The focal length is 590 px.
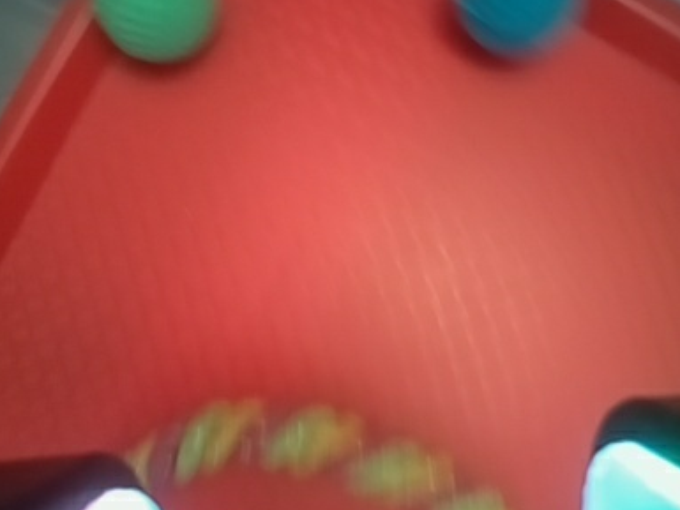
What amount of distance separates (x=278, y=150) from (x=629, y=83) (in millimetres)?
129

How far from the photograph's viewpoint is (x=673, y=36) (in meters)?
0.19

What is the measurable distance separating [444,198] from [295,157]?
53mm

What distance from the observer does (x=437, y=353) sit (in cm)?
19.6

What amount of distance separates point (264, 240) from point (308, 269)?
0.70 inches

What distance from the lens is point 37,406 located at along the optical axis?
19.7cm

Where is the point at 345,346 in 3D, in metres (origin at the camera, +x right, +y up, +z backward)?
(0.002, -0.031, -0.197)

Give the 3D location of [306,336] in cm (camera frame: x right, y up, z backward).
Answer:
(-1.2, -2.7, -19.8)

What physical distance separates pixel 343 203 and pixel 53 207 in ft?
0.33

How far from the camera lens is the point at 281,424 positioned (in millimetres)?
185

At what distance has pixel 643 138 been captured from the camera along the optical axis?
0.662ft

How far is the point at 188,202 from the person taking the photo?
20.3 cm

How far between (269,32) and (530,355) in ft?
0.48

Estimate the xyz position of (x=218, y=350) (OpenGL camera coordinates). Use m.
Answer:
(-0.041, -0.032, -0.198)

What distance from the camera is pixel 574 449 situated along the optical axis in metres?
0.19

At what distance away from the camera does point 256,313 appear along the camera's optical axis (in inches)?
7.83

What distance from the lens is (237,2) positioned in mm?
210

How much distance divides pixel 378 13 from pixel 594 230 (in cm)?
10.8
